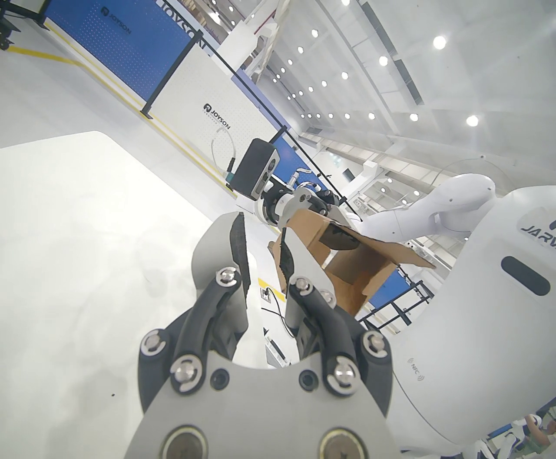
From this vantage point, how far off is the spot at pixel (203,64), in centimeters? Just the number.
234.3
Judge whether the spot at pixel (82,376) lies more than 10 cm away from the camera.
yes
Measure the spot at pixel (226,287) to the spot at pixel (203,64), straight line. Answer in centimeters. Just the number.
310.5
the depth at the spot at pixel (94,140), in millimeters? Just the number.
476
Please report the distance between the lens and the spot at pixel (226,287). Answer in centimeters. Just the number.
8.3
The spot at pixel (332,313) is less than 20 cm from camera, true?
yes
